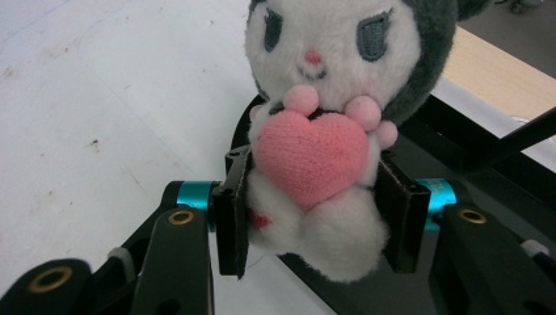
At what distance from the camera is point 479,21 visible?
3.651 ft

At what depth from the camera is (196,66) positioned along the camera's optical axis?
0.857 feet

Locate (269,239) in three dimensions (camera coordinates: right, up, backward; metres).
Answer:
(-0.002, -0.024, -0.083)

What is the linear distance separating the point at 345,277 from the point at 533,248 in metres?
0.04

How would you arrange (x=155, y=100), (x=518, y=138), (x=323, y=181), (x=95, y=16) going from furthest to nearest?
(x=95, y=16) → (x=155, y=100) → (x=518, y=138) → (x=323, y=181)

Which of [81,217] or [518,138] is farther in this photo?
[81,217]

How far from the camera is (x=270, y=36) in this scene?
79mm

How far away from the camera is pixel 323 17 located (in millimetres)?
72

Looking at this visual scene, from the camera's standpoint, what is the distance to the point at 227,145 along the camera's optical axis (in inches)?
9.06

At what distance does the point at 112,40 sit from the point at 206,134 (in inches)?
5.85

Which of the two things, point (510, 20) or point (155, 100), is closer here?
point (155, 100)

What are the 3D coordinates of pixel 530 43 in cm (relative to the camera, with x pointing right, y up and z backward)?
(94.6, 42.4, -106.2)

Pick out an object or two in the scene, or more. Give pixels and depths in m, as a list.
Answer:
- plush toy (328, 131): 0.073 m

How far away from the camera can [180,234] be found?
6.2 cm

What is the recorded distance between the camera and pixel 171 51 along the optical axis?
0.27m

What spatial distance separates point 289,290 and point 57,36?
0.33m

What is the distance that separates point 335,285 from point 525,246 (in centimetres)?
14.0

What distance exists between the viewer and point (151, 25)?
28.2cm
